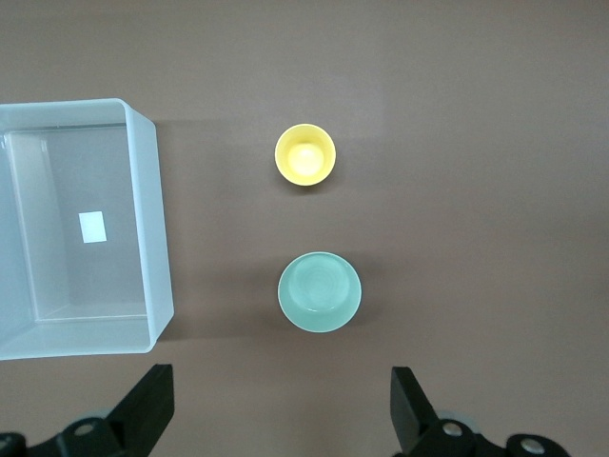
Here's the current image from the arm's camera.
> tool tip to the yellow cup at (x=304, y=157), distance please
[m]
Approximately 0.414 m.
